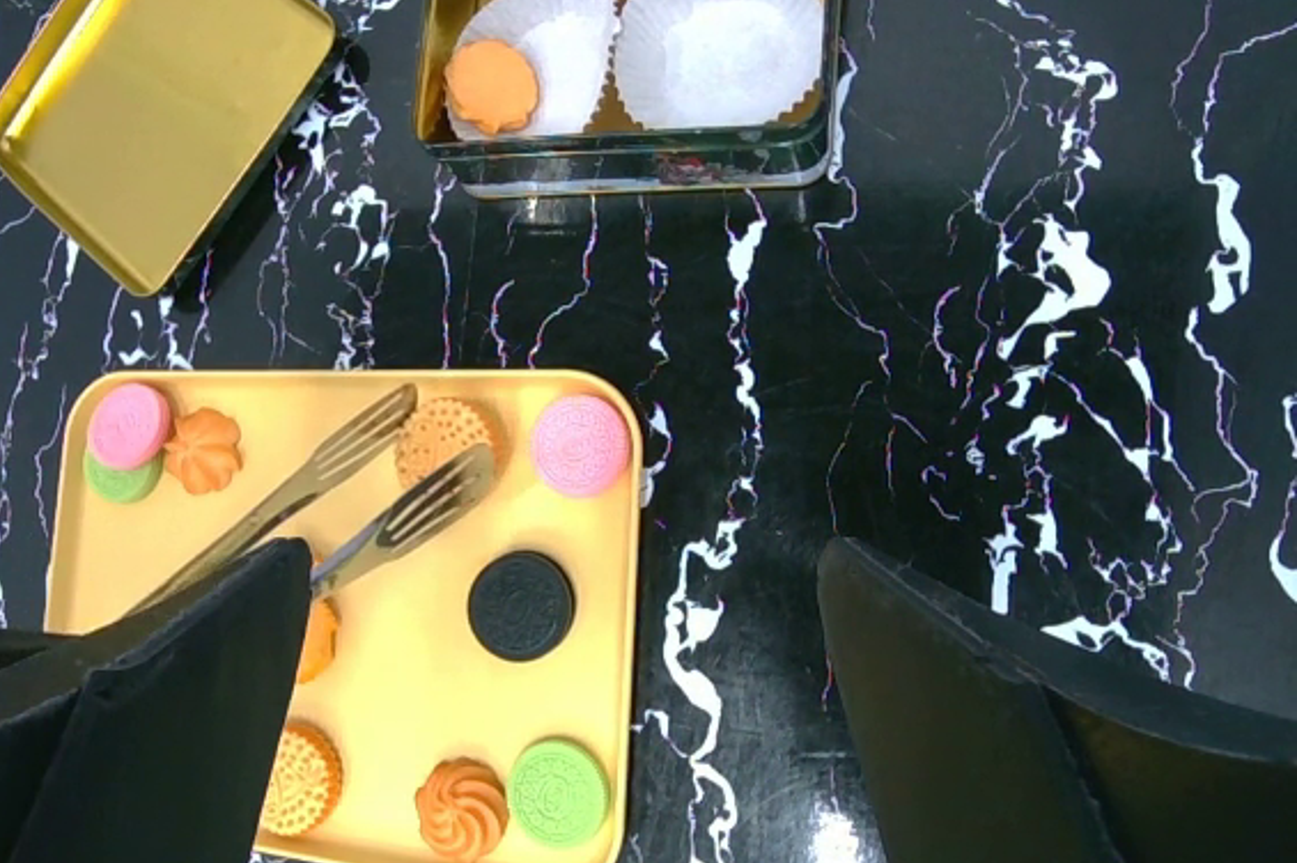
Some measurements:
Query: how wide the black cookie at x=519, y=604 is?
Result: around 46mm
Query: How far away does the tray at x=161, y=83 sit from the point where this was shot?
Result: around 487mm
Query: Depth of the black cookie at x=519, y=604 from the viewer?
Result: around 380mm
